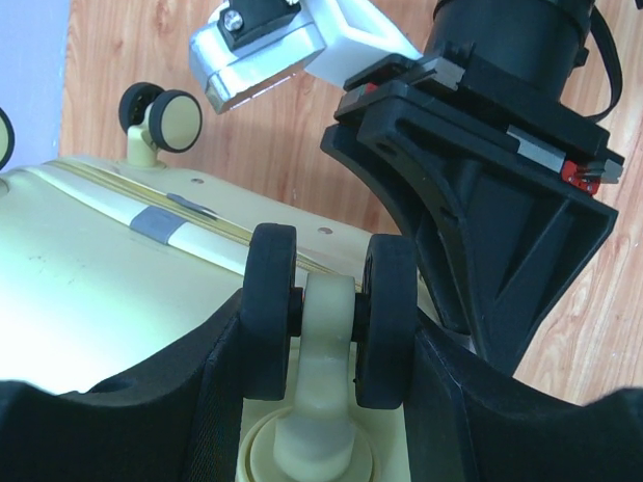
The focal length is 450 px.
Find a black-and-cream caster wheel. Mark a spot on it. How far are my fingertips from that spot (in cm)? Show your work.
Where the fingertips would meet: pixel (336, 304), depth ≈ 14.9 cm
Black-and-cream caster wheel: pixel (270, 311), depth ≈ 11.8 cm
Forward = object depth − fingertip depth = 11.8 − 14.9 = -3.1 cm
Right of the fingertips ≈ -1.7 cm
Down from the fingertips ≈ -0.2 cm
Total distance = √(forward² + right² + down²) = √((-3.1)² + (-1.7)² + (-0.2)²) = 3.5 cm
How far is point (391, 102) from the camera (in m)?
0.13
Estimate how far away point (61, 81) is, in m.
0.56
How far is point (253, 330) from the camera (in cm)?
11.6
